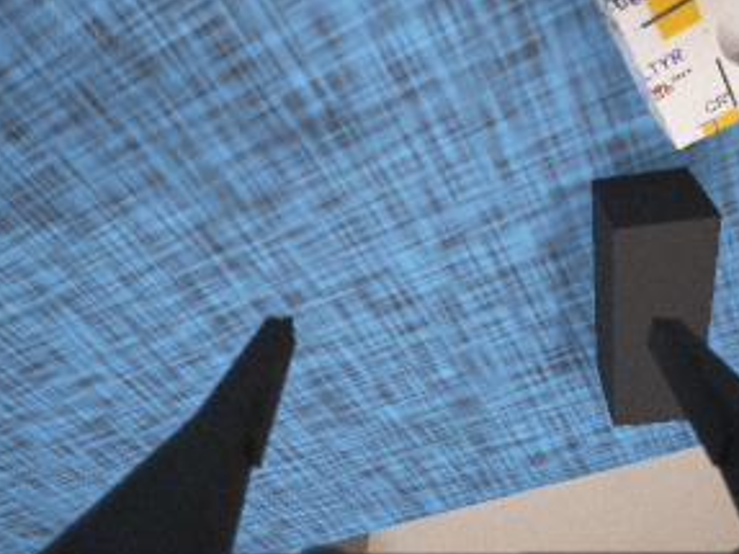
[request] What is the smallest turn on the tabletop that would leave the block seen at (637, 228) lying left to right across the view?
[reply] about 77 degrees
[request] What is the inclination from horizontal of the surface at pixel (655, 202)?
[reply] about 90 degrees
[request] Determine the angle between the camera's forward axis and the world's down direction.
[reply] about 38 degrees
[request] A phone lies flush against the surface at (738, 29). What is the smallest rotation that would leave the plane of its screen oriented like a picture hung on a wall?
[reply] about 90 degrees
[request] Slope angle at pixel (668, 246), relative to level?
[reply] about 0 degrees
